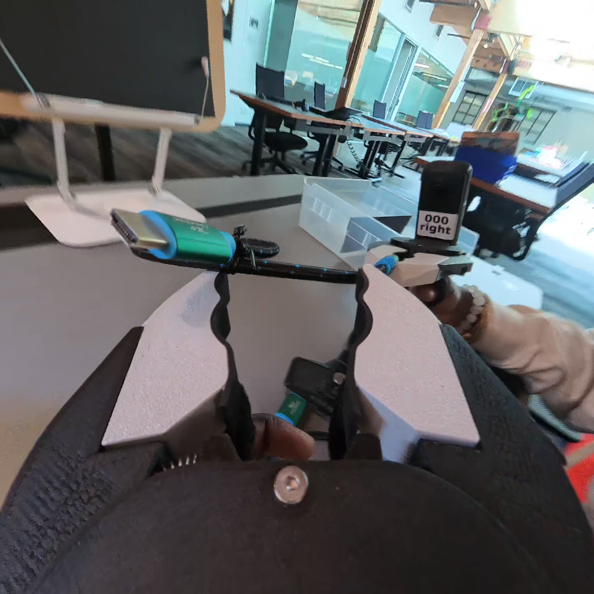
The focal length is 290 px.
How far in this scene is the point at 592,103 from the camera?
482.0 centimetres

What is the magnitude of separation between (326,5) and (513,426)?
260.11 inches

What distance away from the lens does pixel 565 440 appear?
40.4 cm

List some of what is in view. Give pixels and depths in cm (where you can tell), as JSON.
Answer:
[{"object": "HDMI cable", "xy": [285, 271]}, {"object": "switch", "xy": [309, 377], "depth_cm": 28.1}]

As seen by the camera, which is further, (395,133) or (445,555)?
(395,133)

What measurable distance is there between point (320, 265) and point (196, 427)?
452 mm

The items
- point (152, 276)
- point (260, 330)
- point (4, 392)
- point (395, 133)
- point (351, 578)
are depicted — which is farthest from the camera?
point (395, 133)

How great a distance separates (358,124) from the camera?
9.580ft

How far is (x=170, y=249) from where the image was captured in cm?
8.9

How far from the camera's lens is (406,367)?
7.7 cm

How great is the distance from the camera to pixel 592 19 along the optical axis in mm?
4314

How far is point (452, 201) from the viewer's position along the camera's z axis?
0.291 m

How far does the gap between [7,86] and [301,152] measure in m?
4.836

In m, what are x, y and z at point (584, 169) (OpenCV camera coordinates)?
(1.975, -0.886, 1.962)

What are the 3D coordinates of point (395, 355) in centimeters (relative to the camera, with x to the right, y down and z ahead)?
(2.7, 1.6, 8.1)

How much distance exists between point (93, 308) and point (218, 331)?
0.287m

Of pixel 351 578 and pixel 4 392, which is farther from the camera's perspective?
pixel 4 392

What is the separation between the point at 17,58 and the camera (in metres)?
0.280
